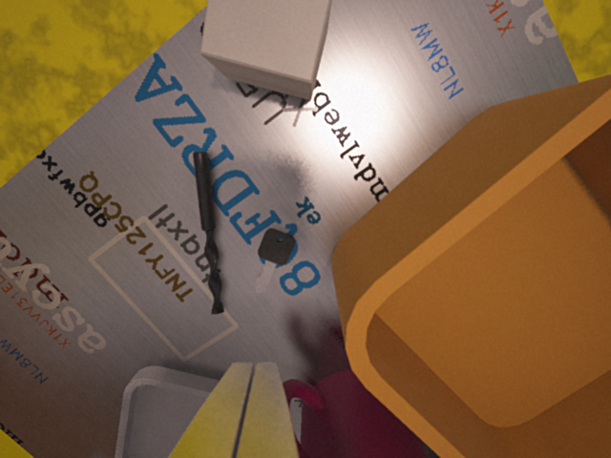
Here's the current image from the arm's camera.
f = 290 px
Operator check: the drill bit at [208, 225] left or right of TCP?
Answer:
left
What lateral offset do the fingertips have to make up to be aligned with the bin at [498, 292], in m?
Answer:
0.132 m right
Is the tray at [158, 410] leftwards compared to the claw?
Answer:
yes
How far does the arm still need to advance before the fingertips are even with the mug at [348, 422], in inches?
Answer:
approximately 1.6 in
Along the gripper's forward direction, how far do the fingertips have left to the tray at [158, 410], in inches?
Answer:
approximately 2.8 in
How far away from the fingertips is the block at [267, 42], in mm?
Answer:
approximately 118 mm
